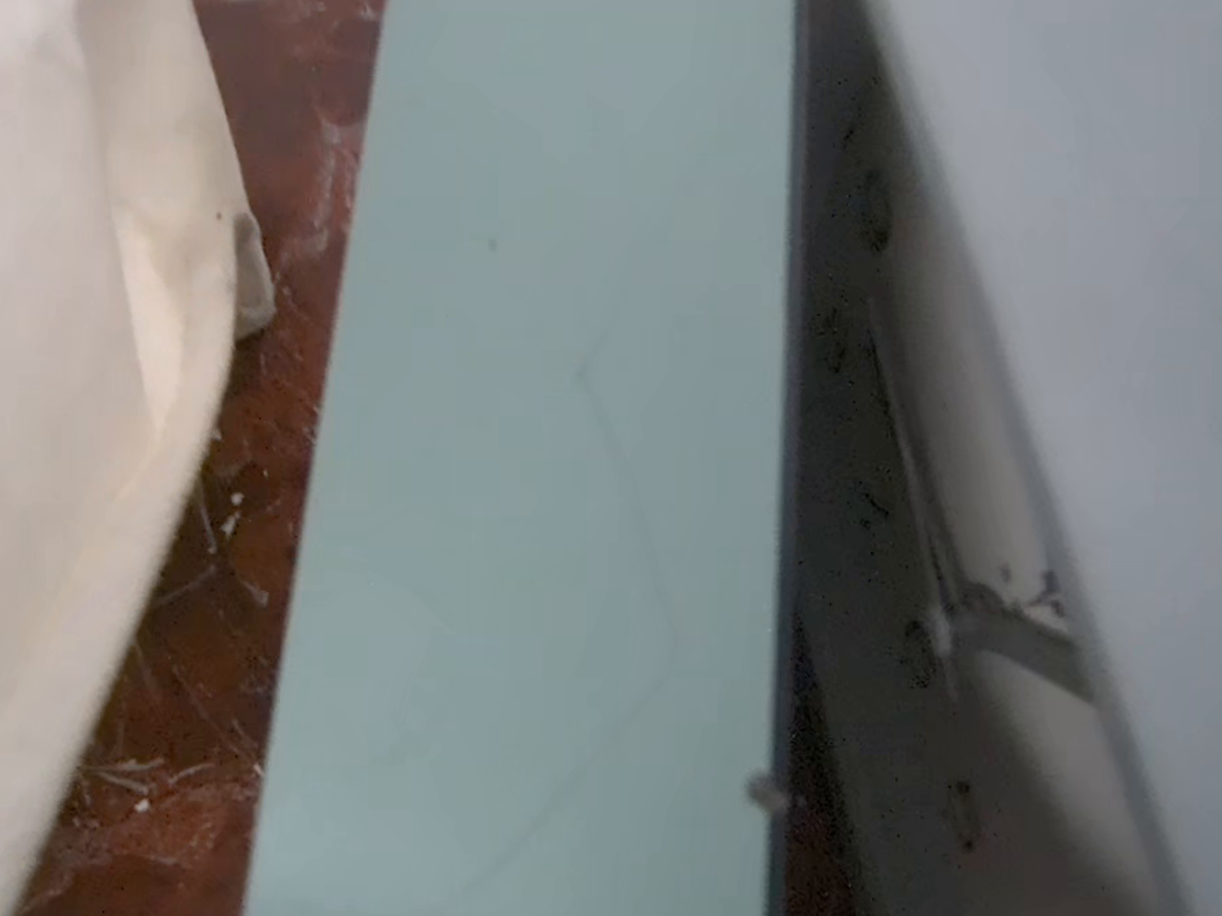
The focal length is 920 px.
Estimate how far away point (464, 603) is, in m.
0.078
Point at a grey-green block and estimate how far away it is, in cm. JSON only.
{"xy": [539, 380], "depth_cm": 8.4}
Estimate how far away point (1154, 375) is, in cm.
7.1
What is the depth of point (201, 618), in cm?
19.6
